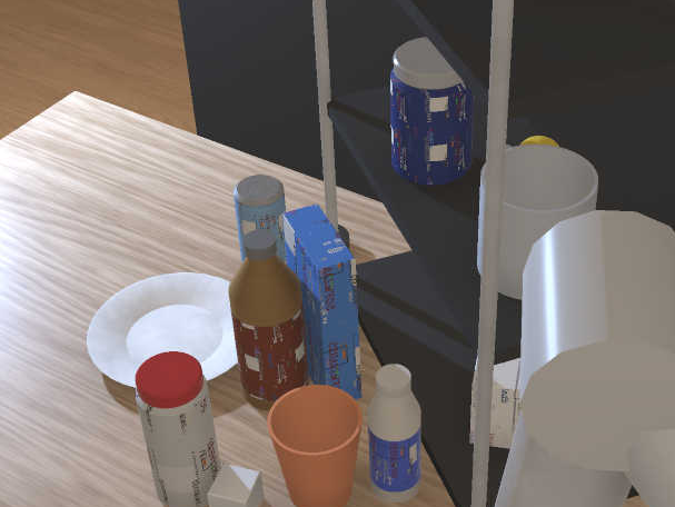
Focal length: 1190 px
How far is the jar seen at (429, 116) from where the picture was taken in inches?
39.6 in
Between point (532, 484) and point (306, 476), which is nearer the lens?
point (532, 484)
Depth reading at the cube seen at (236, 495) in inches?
41.4 in
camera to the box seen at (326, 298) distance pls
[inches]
42.7 in
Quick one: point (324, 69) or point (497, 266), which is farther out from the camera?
point (324, 69)
